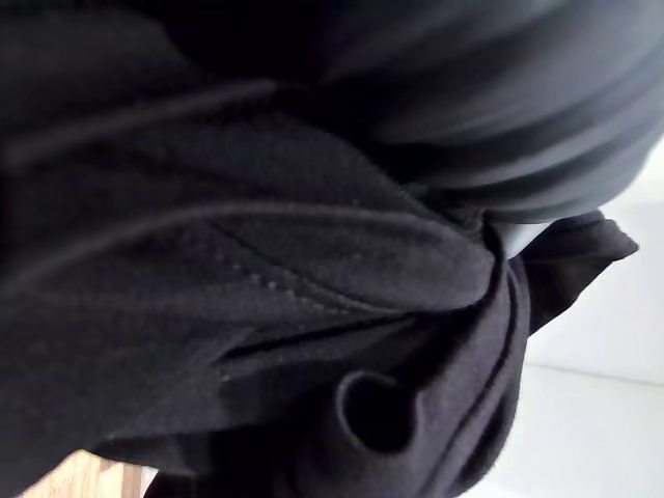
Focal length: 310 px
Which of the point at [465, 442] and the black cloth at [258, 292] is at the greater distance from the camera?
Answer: Farther: the point at [465, 442]
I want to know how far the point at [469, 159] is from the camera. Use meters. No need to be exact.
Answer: 0.06 m.
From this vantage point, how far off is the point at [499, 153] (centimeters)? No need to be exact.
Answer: Maybe 6 cm.
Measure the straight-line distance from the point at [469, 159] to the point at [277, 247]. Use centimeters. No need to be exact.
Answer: About 4 cm.
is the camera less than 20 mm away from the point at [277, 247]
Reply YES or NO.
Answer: NO
